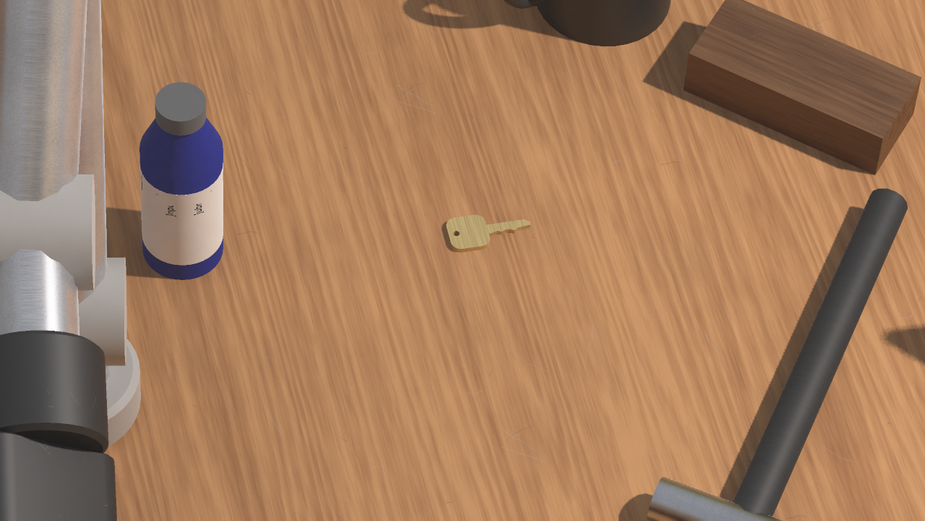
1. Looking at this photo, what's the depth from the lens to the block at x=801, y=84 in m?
2.43
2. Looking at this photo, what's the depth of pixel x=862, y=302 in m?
2.35
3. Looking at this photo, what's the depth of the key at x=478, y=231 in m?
2.39
